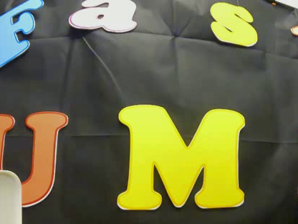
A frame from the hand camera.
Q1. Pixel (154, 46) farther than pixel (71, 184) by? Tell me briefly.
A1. About 15.8 cm further away.

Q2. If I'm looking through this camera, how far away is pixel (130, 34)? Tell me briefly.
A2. The depth is 70.6 cm.

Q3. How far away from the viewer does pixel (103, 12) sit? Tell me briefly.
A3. Maybe 72.8 cm.

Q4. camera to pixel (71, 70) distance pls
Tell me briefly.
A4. Its depth is about 65.2 cm.

